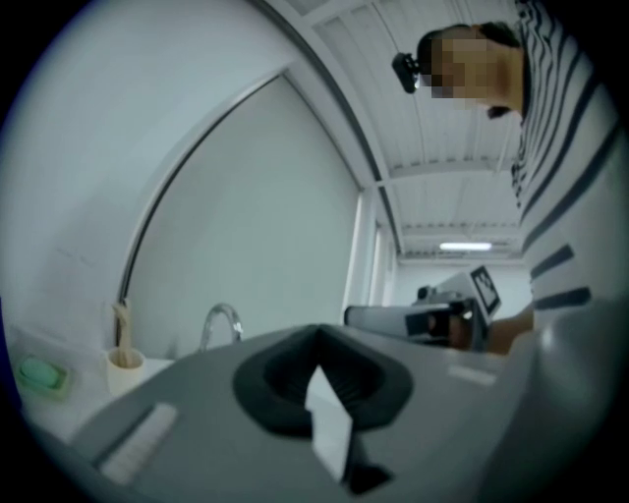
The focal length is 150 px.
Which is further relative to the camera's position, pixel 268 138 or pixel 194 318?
pixel 268 138

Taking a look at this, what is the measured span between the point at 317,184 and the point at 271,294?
0.830 metres

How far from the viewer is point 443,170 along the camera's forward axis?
131.9 centimetres

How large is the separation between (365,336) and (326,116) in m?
1.588

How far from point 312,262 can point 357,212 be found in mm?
1064

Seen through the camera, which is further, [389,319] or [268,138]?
[268,138]

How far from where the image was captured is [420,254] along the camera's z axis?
3821 mm

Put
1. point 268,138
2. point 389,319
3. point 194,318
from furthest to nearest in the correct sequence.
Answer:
1. point 268,138
2. point 194,318
3. point 389,319

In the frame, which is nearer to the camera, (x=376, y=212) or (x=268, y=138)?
(x=268, y=138)

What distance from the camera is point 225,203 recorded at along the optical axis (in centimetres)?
51.8

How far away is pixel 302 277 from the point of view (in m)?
0.900

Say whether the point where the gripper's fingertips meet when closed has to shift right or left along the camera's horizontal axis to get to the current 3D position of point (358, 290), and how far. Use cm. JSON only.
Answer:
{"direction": "right", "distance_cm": 40.7}

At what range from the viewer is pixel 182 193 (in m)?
0.382

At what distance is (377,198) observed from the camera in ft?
6.651

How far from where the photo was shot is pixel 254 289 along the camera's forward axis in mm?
621

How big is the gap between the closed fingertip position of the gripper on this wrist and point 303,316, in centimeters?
88.0

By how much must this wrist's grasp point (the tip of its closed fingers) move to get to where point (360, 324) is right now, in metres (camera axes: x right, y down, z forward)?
(0.031, 0.012, 0.011)

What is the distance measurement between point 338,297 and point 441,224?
9.185 ft

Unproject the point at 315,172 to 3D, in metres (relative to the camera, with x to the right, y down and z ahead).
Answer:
(-0.003, -0.593, 1.033)

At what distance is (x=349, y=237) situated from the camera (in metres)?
1.522

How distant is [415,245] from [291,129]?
400.2 centimetres

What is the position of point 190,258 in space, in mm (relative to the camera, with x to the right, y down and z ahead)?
(-426, 26, 412)

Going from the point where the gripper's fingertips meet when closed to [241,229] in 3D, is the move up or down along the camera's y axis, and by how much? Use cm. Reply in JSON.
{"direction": "up", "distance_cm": 14.5}

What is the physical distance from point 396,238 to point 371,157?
82.74 inches

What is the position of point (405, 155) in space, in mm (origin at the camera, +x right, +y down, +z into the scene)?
(1106, -1190, 1490)

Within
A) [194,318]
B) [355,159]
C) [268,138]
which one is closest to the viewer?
[194,318]

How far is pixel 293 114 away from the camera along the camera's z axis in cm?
81.5
